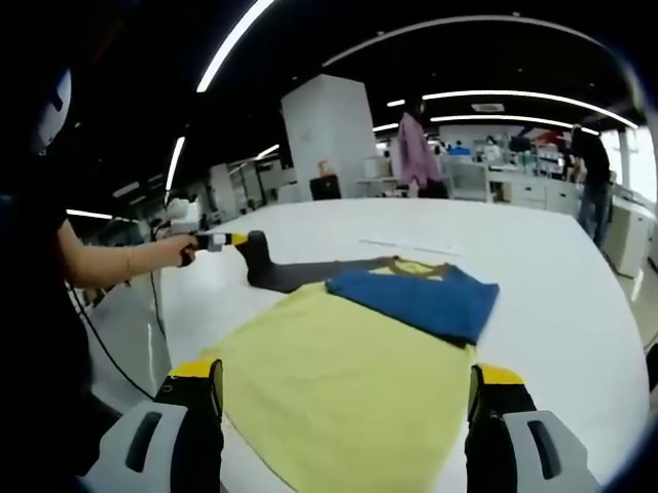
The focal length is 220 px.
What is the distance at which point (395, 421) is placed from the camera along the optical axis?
165 mm

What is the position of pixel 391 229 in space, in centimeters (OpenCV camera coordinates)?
(15.7, -11.0, 67.3)

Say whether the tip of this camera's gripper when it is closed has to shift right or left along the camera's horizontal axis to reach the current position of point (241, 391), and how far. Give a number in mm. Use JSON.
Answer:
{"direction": "left", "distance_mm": 140}

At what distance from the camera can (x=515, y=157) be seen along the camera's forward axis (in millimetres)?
3675

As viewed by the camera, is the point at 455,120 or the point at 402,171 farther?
the point at 455,120

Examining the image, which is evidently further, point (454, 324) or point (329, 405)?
point (454, 324)

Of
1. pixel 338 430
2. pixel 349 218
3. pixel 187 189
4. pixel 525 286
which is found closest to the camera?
pixel 338 430

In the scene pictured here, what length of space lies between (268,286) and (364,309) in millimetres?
245

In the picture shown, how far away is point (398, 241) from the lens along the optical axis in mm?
568

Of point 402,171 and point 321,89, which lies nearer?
point 402,171

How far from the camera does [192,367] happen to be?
7.9 centimetres

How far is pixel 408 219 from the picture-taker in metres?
0.738

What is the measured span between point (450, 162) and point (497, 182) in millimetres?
541

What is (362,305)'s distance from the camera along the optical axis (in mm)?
351

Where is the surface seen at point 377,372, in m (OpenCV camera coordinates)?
(0.042, 0.125, 0.227)

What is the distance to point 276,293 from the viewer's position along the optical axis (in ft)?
1.465

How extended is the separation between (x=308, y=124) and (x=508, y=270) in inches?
134.90

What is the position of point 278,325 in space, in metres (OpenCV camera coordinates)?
(-0.105, 0.101, 0.343)

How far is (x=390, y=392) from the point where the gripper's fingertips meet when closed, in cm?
11.4

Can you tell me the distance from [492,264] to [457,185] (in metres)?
2.031

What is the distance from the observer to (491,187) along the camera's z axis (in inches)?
67.45

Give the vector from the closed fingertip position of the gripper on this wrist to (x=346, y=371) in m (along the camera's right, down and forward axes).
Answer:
(-0.005, 0.072, 0.109)

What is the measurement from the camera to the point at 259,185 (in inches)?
200.07

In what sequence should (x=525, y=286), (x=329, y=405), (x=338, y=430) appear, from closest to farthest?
(x=338, y=430) < (x=329, y=405) < (x=525, y=286)

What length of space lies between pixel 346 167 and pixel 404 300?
3020 millimetres

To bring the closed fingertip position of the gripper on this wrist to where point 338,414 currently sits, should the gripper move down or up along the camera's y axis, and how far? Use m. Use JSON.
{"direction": "down", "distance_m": 0.098}

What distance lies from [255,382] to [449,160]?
2.452m
